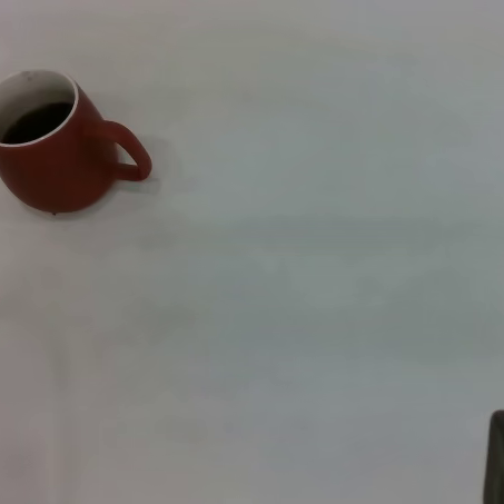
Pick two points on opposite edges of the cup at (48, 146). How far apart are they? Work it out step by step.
Actual span: about 9.1 cm
Edge pixels: (1, 178), (99, 113)
Span in pixels = sqrt((99 - 1)^2 + (178 - 113)^2) = 118 px
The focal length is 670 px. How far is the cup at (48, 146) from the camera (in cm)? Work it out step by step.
Distance = focal length * actual span / span in pixels = 670 * 9.1 / 118 = 51.7 cm
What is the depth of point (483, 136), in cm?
59.7
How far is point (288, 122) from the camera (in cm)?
60.9
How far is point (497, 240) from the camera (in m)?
0.545
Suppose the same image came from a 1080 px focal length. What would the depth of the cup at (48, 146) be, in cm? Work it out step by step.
Distance = focal length * actual span / span in pixels = 1080 * 9.1 / 118 = 83.3 cm
